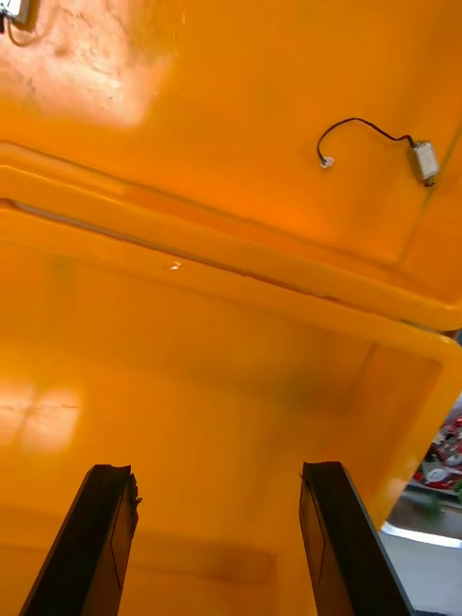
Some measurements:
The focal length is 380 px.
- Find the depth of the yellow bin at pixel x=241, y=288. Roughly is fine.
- 19 cm
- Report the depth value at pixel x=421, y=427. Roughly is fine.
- 22 cm
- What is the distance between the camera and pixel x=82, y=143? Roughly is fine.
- 22 cm
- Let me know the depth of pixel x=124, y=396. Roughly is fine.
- 27 cm
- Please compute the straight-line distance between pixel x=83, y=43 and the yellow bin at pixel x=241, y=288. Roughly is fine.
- 16 cm
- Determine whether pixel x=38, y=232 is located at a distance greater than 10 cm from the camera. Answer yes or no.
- yes
